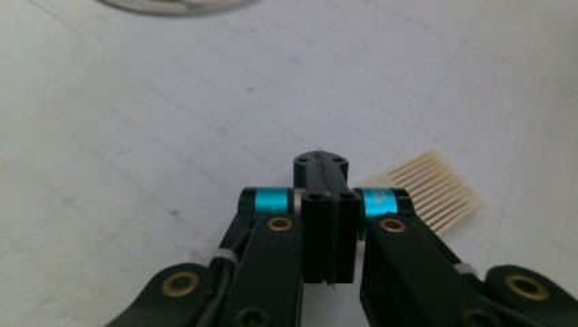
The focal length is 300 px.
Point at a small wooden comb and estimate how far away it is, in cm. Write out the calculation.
Location: (436, 190)
Edges: (398, 166), (450, 223)
Span in the image = sqrt((450 - 398)^2 + (223 - 166)^2) = 77 px
Physical span ≈ 2.9 cm
Distance from the camera = focal length * physical span / span in the image = 300 * 2.9 / 77 = 11.3 cm
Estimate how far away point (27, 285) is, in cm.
9.7
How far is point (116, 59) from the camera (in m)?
0.15
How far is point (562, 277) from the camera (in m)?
0.11
